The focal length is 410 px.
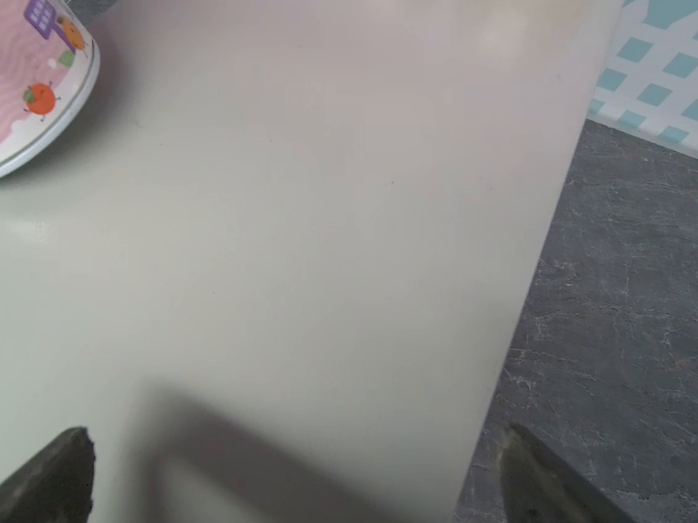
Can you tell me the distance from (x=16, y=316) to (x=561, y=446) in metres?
0.503

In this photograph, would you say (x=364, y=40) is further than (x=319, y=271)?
Yes

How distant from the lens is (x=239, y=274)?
0.132 m

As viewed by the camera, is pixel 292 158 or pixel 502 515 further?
pixel 502 515

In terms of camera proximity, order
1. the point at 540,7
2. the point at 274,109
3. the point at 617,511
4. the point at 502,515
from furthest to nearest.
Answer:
the point at 502,515 > the point at 540,7 > the point at 274,109 > the point at 617,511

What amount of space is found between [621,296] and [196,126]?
0.560 metres

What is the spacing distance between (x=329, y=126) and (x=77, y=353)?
114mm

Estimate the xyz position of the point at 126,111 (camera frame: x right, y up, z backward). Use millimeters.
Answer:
(-89, 56, -151)

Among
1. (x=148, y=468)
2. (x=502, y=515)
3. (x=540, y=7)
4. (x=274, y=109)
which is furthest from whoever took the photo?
(x=502, y=515)

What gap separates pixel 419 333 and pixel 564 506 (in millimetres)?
56

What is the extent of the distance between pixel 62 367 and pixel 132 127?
0.281 ft

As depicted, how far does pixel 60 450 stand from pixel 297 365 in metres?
0.061

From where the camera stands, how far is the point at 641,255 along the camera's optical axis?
0.578 meters

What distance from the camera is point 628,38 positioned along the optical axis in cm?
59.5

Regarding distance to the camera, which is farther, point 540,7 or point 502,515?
point 502,515

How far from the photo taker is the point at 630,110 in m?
0.677

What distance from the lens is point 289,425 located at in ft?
0.384

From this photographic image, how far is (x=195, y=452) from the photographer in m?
0.111

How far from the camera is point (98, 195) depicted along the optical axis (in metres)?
0.136

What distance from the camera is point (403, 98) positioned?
17.0cm

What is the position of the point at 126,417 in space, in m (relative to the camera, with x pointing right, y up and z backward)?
(-0.062, -0.040, -0.112)

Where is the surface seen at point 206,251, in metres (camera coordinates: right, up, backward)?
(-0.048, 0.003, -0.133)

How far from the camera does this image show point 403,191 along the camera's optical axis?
0.499 feet
